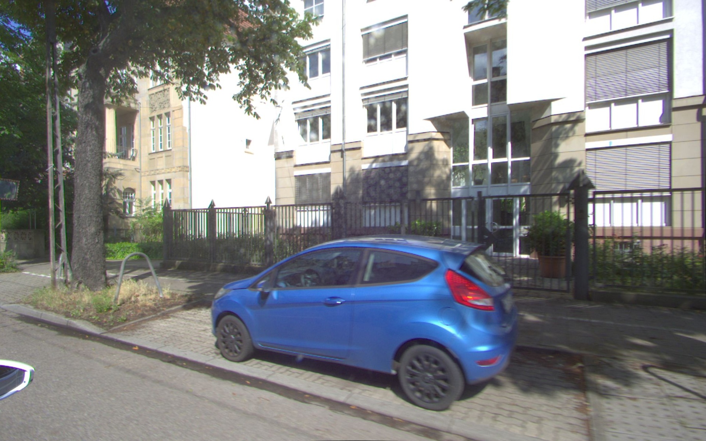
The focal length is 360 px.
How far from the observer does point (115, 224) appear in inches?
818

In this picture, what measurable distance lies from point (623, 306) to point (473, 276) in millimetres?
4887

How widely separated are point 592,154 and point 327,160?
10.4m

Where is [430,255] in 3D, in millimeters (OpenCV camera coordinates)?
(720, 252, 3387)

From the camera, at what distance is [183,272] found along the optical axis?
11609 mm

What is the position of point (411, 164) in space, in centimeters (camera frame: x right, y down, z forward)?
(233, -242, 1459)

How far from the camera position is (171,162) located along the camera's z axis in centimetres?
2253

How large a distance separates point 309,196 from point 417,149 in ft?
18.7

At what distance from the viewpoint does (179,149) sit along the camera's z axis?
22.1 m

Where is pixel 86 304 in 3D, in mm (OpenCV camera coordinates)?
(-5075, 1403, 6864)

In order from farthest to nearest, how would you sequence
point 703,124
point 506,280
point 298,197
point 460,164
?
1. point 298,197
2. point 460,164
3. point 703,124
4. point 506,280

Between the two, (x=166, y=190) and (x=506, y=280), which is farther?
(x=166, y=190)

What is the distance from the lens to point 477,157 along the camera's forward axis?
15.0 metres

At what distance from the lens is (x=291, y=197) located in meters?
17.8

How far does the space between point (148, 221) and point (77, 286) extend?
48.9 ft

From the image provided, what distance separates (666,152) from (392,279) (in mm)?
11364

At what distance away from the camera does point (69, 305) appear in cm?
682

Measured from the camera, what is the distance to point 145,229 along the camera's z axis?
69.7ft

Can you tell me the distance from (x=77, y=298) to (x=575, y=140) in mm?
14190

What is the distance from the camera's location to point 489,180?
1362 centimetres

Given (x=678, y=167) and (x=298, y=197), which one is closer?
(x=678, y=167)

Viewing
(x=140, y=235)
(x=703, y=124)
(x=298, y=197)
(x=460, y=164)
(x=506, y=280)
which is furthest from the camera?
(x=140, y=235)

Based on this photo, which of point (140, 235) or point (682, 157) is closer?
point (682, 157)
